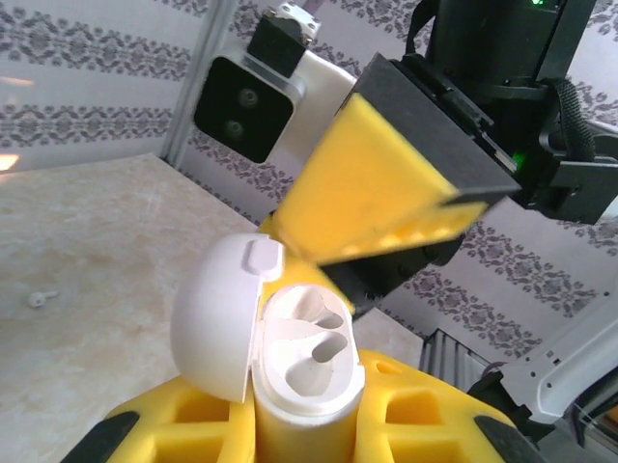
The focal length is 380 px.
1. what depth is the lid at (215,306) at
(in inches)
Somewhere near 2.5 inches.
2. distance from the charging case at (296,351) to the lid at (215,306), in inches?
About 0.7 inches, straight-line.
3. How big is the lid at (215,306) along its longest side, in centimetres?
My estimate is 3.2 centimetres.
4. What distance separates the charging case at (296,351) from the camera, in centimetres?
Estimated at 7.1 centimetres.
